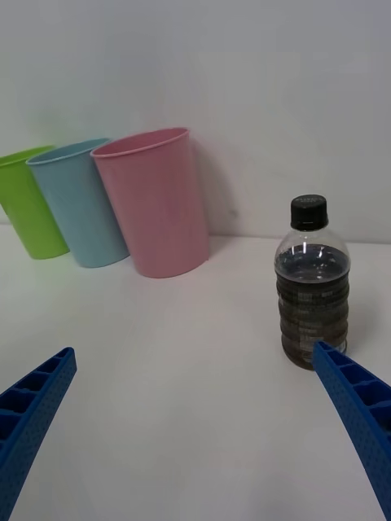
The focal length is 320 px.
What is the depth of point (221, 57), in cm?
48.1
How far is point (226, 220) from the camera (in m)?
0.638
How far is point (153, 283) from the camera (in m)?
0.556
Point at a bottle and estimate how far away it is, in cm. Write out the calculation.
Pixel: (311, 285)
Edges: (276, 285), (348, 278)
Size in pixels = sqrt((348 - 276)**2 + (285 - 278)**2) = 72 px
Actual size ~ 6.4 cm
Distance from the camera = focal length * actual size / size in pixels = 320 * 6.4 / 72 = 28.4 cm
